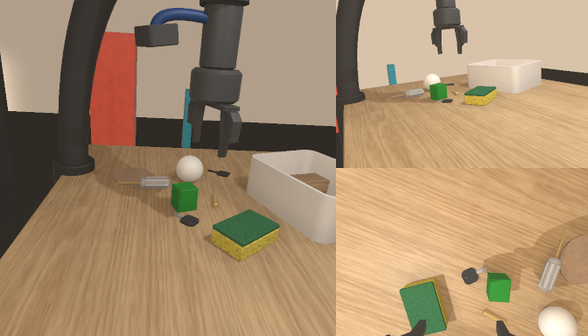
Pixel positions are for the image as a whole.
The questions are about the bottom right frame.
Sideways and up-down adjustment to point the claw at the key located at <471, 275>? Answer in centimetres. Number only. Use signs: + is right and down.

(1.2, -1.6)

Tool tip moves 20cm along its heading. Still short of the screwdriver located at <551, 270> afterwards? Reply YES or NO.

NO

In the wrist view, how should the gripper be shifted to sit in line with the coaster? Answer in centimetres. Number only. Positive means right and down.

(21.0, -4.3)

